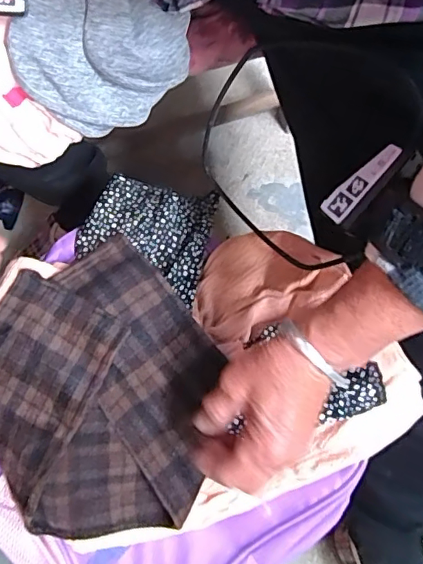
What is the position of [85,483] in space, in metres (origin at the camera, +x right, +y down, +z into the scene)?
(-0.110, 0.170, 0.446)

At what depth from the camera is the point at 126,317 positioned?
0.451 m

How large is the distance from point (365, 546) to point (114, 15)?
64.9 cm

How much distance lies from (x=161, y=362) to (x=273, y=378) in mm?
128

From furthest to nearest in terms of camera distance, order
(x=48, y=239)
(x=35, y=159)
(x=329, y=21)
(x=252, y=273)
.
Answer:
(x=48, y=239), (x=252, y=273), (x=35, y=159), (x=329, y=21)

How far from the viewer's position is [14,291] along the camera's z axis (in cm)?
45.4

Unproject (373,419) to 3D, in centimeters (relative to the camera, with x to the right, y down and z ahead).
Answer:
(13.5, 11.4, 47.4)

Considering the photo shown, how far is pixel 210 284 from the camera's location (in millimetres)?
505

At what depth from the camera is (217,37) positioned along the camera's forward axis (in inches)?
16.84

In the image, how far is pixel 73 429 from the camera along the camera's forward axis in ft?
1.396

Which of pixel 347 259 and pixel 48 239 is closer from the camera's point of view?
pixel 347 259

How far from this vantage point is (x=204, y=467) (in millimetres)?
395

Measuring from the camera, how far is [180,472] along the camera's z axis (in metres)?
0.455

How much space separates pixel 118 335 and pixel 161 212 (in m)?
0.141

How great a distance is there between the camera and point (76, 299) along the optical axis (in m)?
0.450

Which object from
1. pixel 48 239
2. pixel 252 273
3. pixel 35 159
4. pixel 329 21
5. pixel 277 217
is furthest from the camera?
pixel 277 217

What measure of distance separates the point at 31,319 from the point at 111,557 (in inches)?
8.81

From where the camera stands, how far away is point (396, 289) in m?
0.313

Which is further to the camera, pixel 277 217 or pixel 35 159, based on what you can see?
pixel 277 217

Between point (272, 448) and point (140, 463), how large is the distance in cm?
14.6

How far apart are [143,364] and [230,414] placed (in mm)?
101

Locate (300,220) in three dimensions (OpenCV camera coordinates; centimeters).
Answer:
(14.6, -10.7, 86.1)

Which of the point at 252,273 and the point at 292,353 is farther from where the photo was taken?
the point at 252,273
